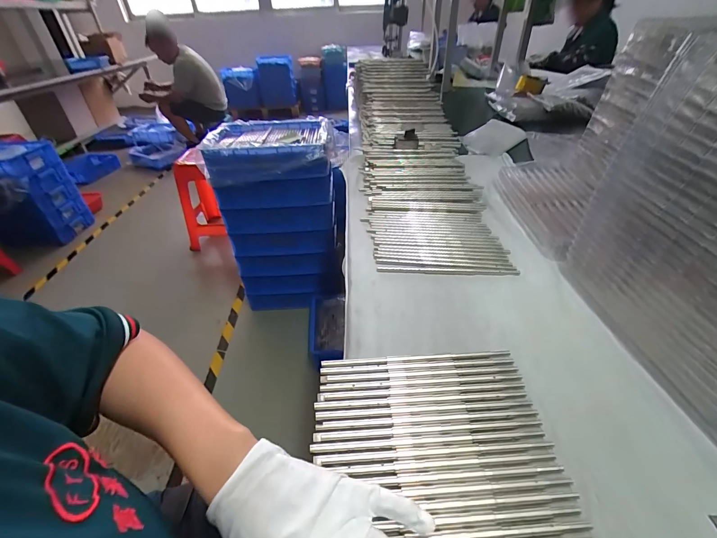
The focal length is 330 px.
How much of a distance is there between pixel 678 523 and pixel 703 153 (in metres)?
0.311

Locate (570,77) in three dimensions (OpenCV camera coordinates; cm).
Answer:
(80.7, -72.7, 125.5)

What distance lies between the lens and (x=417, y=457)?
288 mm

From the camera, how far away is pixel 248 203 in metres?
1.171

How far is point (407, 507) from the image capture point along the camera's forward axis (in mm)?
243

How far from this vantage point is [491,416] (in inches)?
12.47

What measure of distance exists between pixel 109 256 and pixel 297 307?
138.8cm

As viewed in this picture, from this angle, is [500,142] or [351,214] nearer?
[351,214]

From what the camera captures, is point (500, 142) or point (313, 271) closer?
point (500, 142)

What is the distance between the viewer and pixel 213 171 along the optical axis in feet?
3.567

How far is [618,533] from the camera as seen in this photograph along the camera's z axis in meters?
0.249

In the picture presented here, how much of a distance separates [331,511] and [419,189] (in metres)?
0.589

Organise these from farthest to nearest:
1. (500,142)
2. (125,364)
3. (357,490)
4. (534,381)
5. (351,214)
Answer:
(500,142)
(351,214)
(534,381)
(125,364)
(357,490)

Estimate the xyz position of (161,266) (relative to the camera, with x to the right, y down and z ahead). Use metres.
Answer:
(-1.220, -0.015, 2.040)

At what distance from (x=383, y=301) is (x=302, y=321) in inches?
43.85

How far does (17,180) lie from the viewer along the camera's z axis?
5.775 feet

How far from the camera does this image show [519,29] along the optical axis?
1574 millimetres

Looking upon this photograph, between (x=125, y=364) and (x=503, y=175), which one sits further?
(x=503, y=175)

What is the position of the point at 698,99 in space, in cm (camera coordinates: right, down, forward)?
(31.4, -15.7, 30.5)

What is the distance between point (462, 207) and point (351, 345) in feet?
1.269

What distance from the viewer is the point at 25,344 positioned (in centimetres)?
22.0

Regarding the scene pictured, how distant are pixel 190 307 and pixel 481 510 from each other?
205.7 cm

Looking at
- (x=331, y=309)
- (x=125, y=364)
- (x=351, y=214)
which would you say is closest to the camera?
(x=125, y=364)
